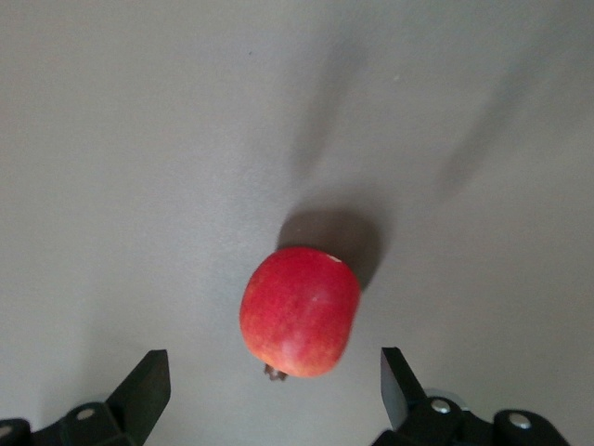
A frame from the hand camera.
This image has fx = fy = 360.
Input: Looking at this photo, what's the depth of the fruit at x=300, y=302? Use a full sentence.
Output: The fruit at x=300, y=302 appears at a camera distance of 7.4 inches.
Input: Operator question: how far should I jog the arm left/right and up/down to center on the fruit at x=300, y=302? Use a full sentence.
Output: Relative to where the gripper currently aims, the fruit at x=300, y=302 lies 0.5 inches right and 0.6 inches up.
